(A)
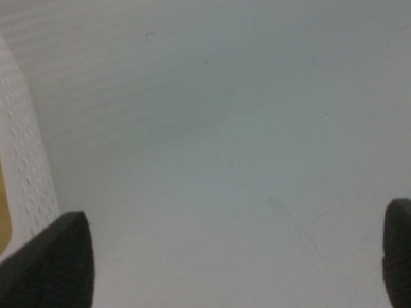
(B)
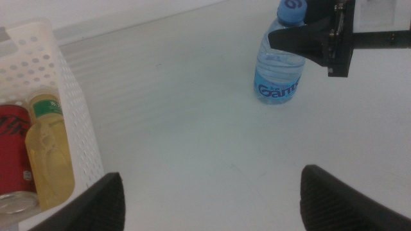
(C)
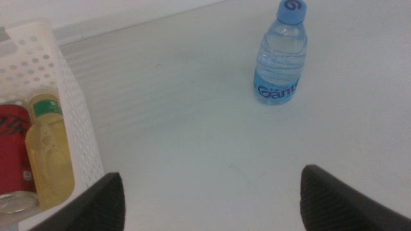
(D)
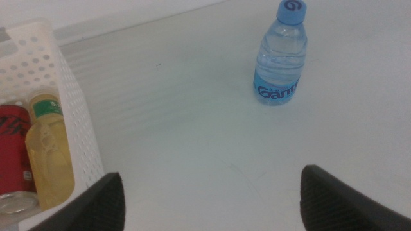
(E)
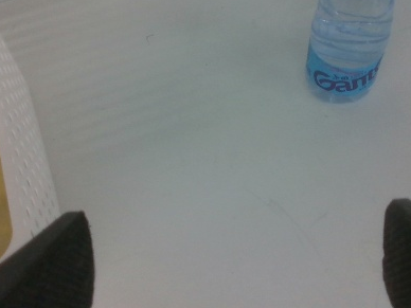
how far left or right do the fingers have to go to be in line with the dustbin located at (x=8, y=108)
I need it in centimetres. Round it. left 15 cm
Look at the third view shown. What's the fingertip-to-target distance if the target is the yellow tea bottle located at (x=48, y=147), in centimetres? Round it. approximately 30 cm
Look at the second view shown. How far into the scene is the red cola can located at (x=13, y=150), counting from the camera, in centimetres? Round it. approximately 34 cm
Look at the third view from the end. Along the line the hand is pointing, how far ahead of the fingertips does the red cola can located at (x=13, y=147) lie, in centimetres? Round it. approximately 21 cm
